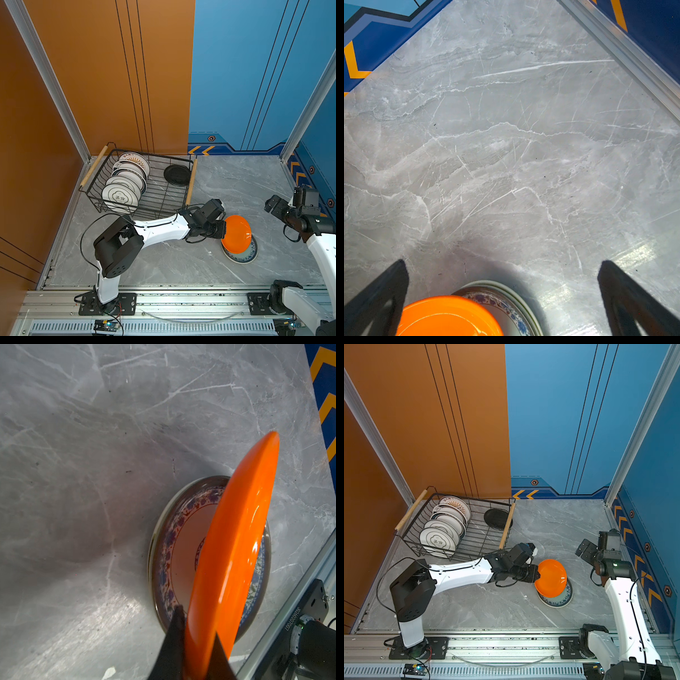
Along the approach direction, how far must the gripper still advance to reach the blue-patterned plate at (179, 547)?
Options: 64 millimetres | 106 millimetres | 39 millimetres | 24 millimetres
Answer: 64 millimetres
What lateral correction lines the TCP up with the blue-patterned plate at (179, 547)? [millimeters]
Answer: 8 millimetres to the left
